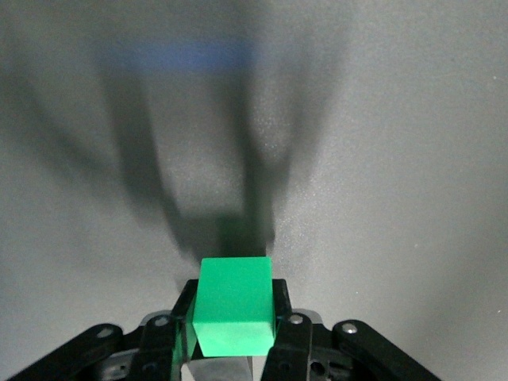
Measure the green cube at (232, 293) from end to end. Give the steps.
True span ≈ 4.4 cm
Endpoints: (232, 258), (234, 356)
Span in the image = √((234 − 232)² + (356 − 258)²) = 98 px
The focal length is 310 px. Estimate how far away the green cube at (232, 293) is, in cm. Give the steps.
Distance from the camera = focal length × true span / span in the image = 310 × 4.4 / 98 = 13.9 cm
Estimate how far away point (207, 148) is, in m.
0.130
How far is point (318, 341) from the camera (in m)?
0.111
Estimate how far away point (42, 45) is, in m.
0.103
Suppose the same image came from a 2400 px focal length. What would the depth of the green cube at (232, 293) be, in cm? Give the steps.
Distance from the camera = focal length × true span / span in the image = 2400 × 4.4 / 98 = 107.8 cm
